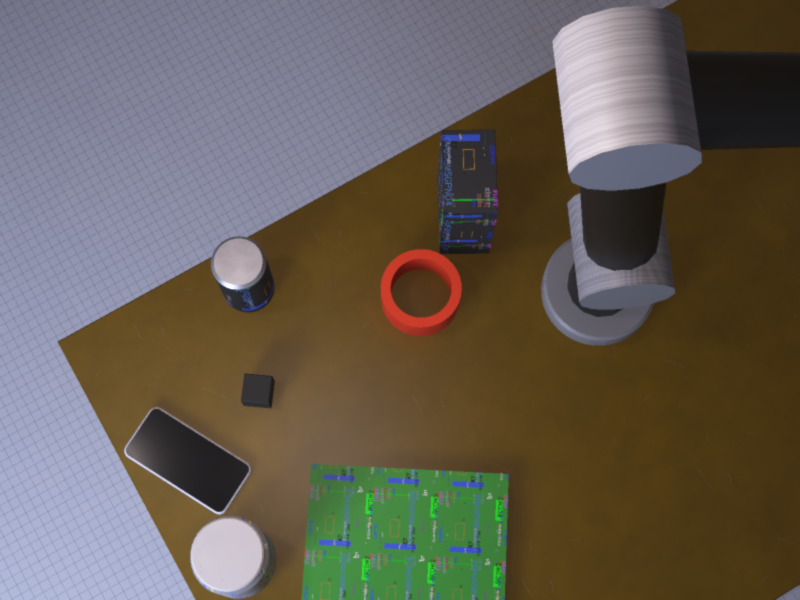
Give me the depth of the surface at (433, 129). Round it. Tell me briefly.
The depth of the surface at (433, 129) is 8 feet.

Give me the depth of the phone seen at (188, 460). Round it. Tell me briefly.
The depth of the phone seen at (188, 460) is 5 feet.

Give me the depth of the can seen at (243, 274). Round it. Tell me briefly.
The depth of the can seen at (243, 274) is 5 feet.

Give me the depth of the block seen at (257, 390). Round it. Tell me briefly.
The depth of the block seen at (257, 390) is 5 feet.

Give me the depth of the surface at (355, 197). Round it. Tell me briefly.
The depth of the surface at (355, 197) is 6 feet.

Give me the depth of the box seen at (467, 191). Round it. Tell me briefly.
The depth of the box seen at (467, 191) is 5 feet.

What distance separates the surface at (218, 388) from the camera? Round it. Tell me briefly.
The scene depth at the surface at (218, 388) is 6 feet.

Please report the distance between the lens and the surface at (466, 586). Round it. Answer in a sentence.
Measured from the camera, the surface at (466, 586) is 5 feet away.

